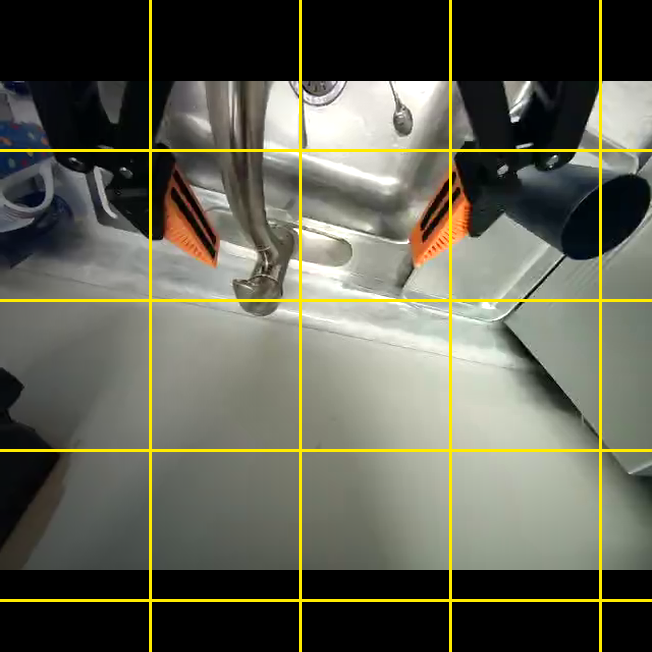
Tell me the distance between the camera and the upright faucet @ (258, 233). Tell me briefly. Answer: 0.247m, roughly.
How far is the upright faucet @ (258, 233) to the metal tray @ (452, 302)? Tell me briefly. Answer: Just about 0.435m.
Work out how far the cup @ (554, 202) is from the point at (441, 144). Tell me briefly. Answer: It's about 0.281m.
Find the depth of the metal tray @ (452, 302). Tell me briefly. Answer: 0.508m, roughly.
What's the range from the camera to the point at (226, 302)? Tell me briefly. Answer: Depth: 0.413m.
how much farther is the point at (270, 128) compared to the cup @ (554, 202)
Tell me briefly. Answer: It's 0.245m deeper.
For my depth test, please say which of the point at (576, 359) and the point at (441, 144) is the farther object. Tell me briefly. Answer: The more distant is the point at (441, 144).
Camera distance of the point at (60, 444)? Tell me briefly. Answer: 0.227m from the camera.
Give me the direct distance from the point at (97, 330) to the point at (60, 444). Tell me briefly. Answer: approx 0.157m
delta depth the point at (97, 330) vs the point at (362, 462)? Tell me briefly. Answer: About 0.045m further away.
